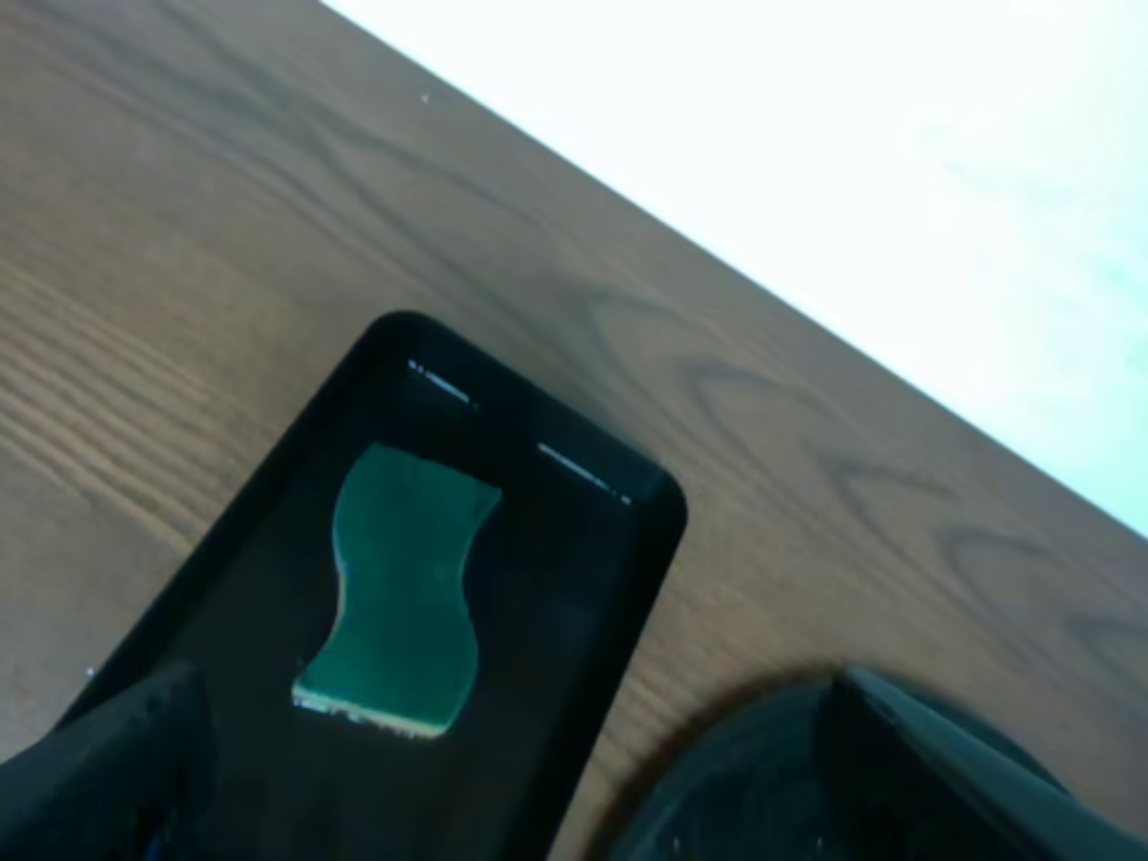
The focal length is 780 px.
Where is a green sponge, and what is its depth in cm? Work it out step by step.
Position in the image: (393, 587)
Edge pixels: (374, 724), (435, 463)
Span in the image = √((435 - 374)² + (724 - 463)²) = 268 px
Real span ≈ 11.8 cm
Distance = focal length · real span / span in the image = 780 · 11.8 / 268 = 34.3 cm
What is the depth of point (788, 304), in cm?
53.6
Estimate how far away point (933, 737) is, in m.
0.078
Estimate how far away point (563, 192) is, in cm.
51.1
